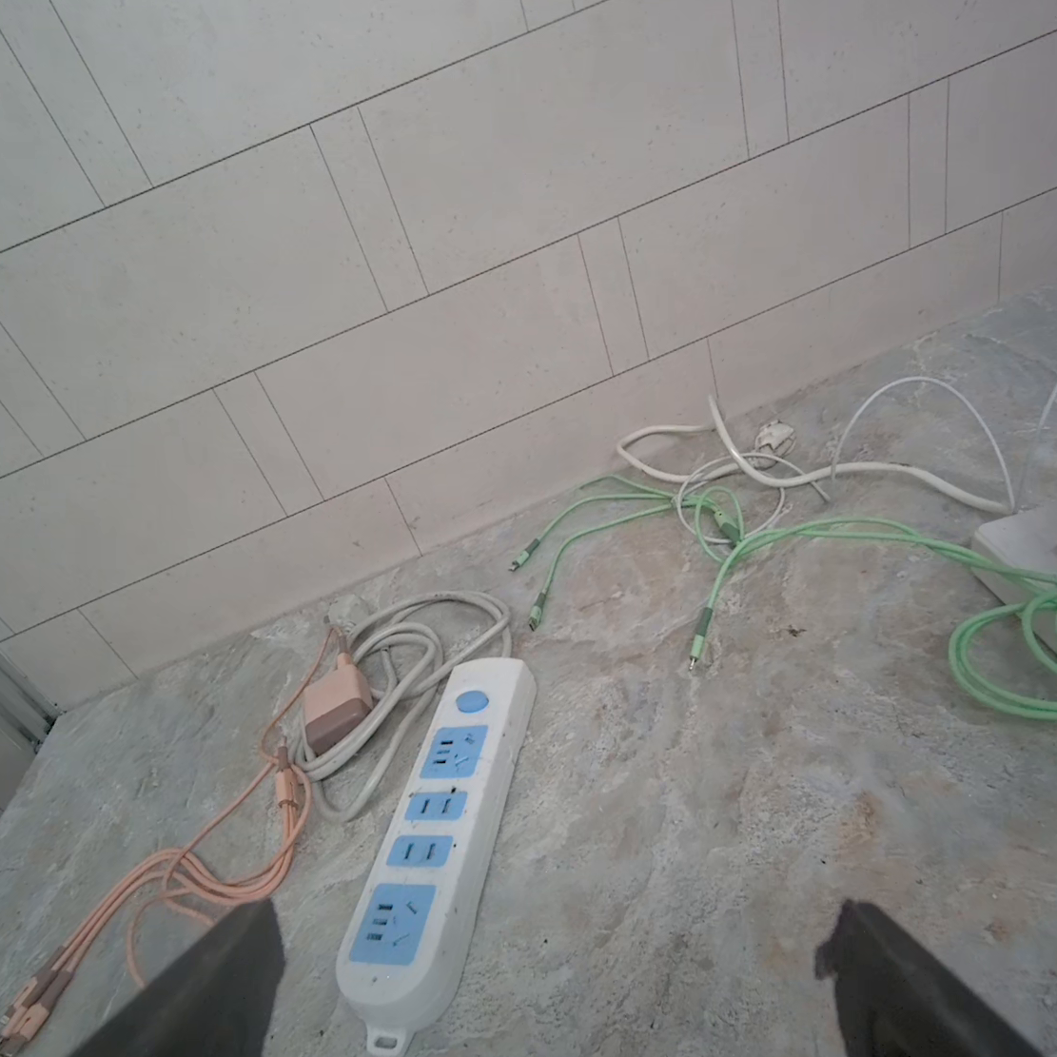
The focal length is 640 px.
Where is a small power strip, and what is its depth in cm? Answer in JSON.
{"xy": [402, 952], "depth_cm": 27.4}
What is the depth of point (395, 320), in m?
0.536
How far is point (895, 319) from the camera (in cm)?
62.5
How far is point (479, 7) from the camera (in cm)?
45.8
